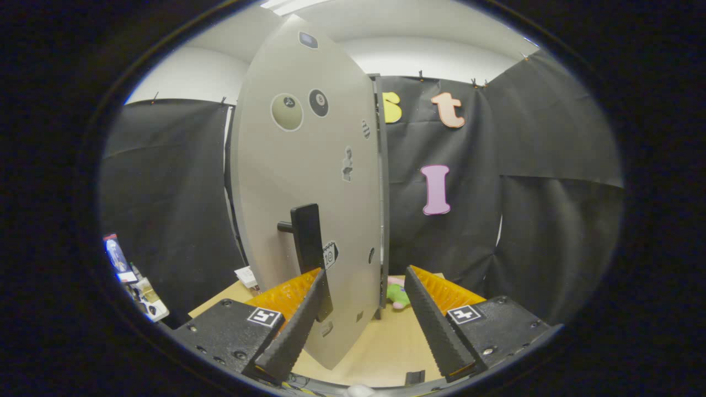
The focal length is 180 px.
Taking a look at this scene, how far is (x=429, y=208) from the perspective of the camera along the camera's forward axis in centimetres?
82.3

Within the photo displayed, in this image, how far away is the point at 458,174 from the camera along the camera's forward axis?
768mm

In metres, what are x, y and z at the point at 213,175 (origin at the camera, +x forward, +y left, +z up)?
(0.829, 0.918, 0.181)

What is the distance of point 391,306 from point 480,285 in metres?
0.679

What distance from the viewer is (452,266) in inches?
32.65

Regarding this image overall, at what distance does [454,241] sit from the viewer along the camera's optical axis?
0.814 m

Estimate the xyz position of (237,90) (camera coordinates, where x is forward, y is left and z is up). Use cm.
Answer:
(84.4, 93.6, 97.7)

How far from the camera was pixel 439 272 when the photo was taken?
853mm

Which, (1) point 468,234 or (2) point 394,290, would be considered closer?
(2) point 394,290

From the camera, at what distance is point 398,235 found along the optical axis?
34.57 inches

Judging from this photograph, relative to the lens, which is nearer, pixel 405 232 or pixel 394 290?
pixel 394 290

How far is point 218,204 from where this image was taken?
875 mm

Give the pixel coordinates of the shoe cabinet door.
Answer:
[309, 209]

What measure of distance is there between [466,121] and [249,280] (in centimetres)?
138.8

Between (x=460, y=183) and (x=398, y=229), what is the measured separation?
1.361 ft

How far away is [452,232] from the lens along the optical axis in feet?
2.664

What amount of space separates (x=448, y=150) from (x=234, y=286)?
1373 mm

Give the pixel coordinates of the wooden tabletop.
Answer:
(386, 347)

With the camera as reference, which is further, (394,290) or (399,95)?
(399,95)
